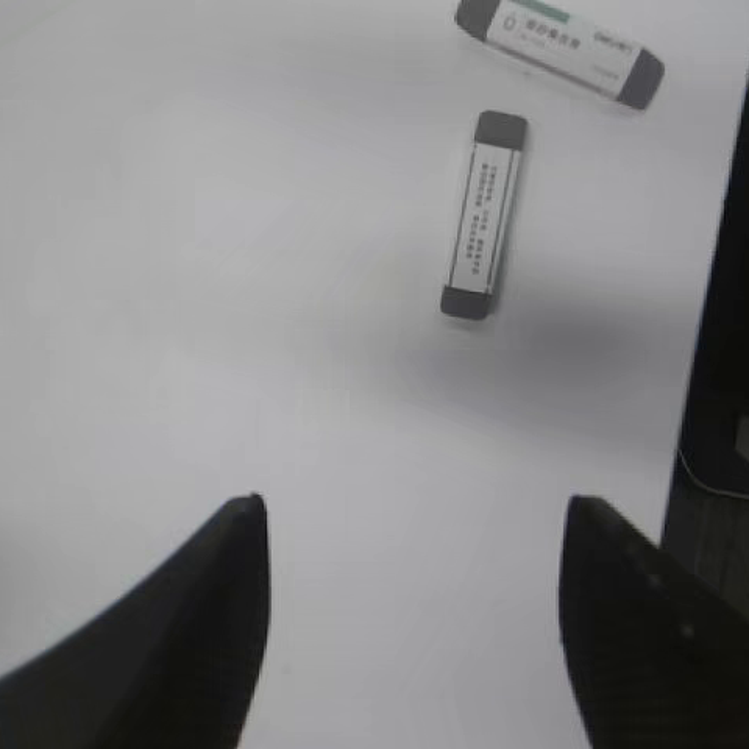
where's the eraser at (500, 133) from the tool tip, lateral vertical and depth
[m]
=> Travel 0.030 metres to the right, 0.052 metres up and 0.153 metres forward.
